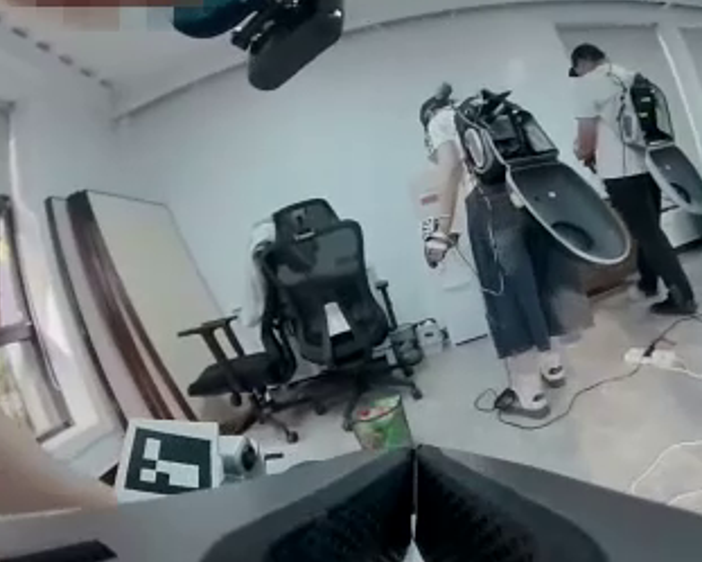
Quick one: depth of the spot at (400, 229), in centimeters?
It's roughly 284 centimeters from the lens.
Camera distance of the spot at (454, 371), in centimeters?
Close to 213 centimeters.
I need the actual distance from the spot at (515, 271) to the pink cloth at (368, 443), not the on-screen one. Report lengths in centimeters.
No pink cloth in view, so I can't say.
